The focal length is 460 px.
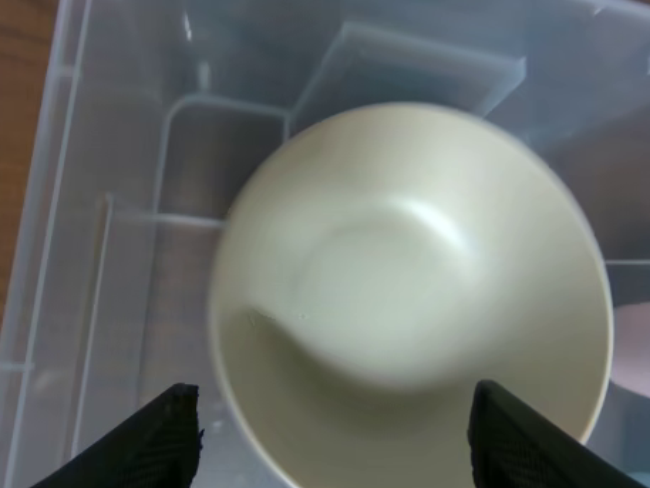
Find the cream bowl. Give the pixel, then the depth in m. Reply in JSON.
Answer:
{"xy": [407, 283], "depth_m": 0.245}

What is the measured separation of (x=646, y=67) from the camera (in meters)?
0.20

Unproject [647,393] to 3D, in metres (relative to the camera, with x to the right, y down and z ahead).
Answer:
(0.199, 0.092, 0.281)

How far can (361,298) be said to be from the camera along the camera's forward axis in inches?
9.59

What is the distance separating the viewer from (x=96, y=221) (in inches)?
6.14

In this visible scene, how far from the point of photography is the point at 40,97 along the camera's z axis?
0.25 metres

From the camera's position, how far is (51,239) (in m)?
0.12

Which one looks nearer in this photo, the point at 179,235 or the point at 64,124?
the point at 64,124

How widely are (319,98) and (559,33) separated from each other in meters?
0.12

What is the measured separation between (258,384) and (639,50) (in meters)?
0.21

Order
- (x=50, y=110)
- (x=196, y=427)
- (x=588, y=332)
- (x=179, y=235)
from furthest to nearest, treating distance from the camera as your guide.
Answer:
(x=179, y=235) → (x=588, y=332) → (x=50, y=110) → (x=196, y=427)

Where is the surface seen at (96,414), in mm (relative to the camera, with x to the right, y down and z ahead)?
(-118, 88, 236)

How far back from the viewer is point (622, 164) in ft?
0.80

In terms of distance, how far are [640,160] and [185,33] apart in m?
0.23

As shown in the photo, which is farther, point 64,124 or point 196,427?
point 64,124

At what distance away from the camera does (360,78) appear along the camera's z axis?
224 millimetres

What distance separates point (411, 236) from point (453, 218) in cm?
2.3

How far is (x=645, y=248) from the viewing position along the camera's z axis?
0.25 m
